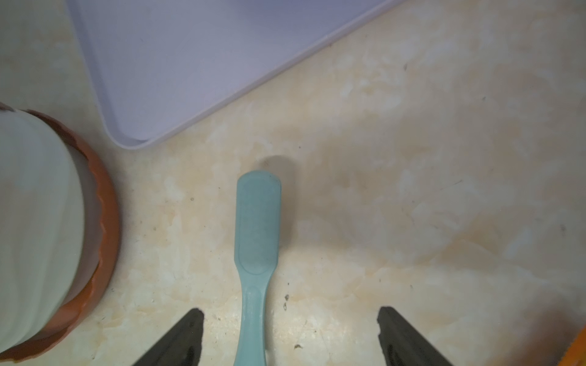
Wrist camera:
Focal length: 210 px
Please estimate the fingertips' distance from the teal brush at pixel (256, 227). In centimetres, please.
=> 6.5 cm
